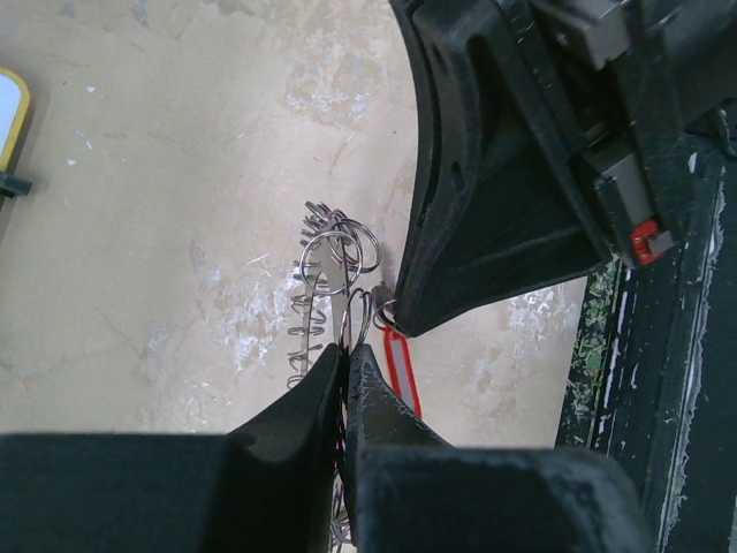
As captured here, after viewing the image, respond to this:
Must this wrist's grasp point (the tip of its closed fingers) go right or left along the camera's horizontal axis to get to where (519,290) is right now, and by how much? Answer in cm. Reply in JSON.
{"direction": "right", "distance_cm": 6.2}

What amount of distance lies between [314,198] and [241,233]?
0.233ft

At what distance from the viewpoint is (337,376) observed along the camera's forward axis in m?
0.113

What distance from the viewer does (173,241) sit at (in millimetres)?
393

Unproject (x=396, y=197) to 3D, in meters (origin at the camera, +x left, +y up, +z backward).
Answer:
(-0.020, 0.072, -0.391)

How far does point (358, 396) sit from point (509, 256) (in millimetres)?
89

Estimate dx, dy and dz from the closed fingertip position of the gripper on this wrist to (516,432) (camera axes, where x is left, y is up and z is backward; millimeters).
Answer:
(-125, -100, -217)

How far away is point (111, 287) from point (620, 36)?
0.417 m

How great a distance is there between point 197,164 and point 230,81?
0.083 m

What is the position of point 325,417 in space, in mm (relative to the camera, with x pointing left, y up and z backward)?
(10, -27, -88)

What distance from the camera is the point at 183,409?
375mm

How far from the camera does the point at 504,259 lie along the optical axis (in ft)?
0.527

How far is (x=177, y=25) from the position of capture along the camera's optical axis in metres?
0.417

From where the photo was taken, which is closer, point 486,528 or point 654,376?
point 486,528

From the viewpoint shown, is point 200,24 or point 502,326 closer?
point 502,326

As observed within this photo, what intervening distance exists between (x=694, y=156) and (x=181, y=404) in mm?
489

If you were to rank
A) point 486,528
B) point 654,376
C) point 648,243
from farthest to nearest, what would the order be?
point 654,376
point 648,243
point 486,528

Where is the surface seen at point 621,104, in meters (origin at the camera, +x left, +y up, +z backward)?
(-0.054, 0.039, -0.097)

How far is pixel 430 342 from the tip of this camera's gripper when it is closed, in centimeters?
23.5

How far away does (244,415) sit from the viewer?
373mm

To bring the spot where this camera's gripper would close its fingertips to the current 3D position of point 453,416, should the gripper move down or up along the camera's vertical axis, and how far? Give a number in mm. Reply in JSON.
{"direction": "down", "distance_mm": 87}

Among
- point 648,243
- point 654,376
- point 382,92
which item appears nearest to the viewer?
point 648,243

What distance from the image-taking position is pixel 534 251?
0.160m

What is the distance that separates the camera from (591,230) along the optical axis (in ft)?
0.451

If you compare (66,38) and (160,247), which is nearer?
(160,247)

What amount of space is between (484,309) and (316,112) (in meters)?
0.229

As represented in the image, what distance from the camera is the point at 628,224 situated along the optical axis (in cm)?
12.6
